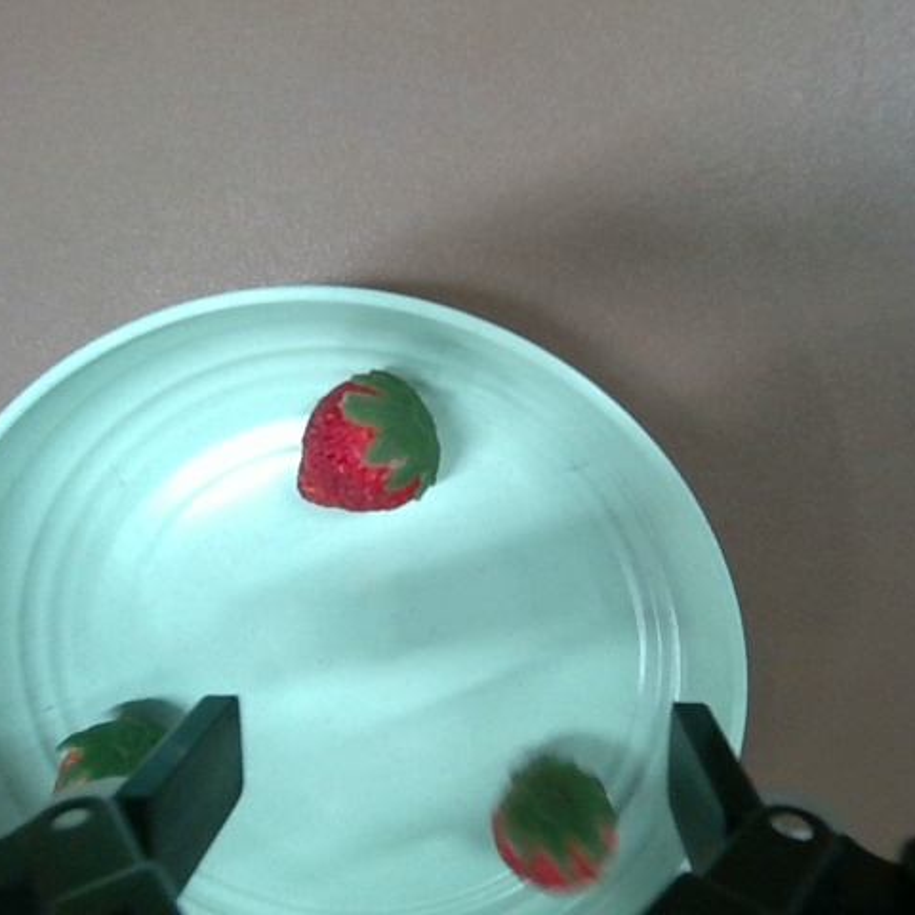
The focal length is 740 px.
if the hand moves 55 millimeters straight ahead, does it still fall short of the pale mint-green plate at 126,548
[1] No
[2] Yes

1

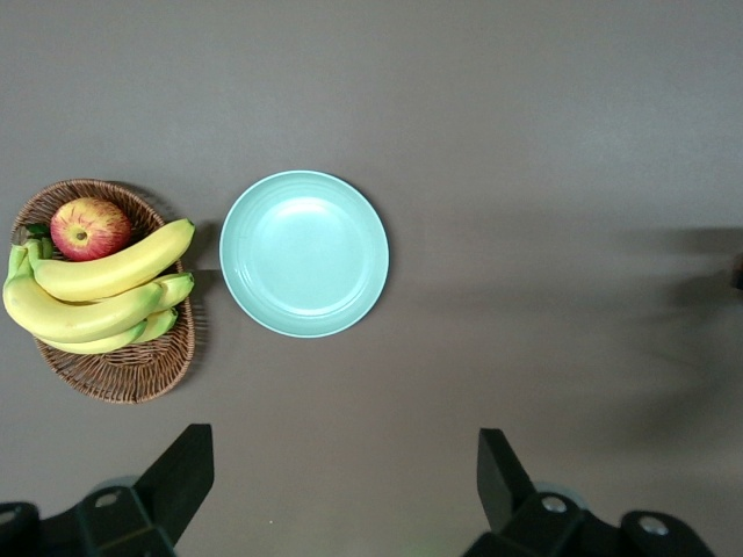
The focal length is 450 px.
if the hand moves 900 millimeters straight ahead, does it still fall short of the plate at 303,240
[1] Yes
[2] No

2

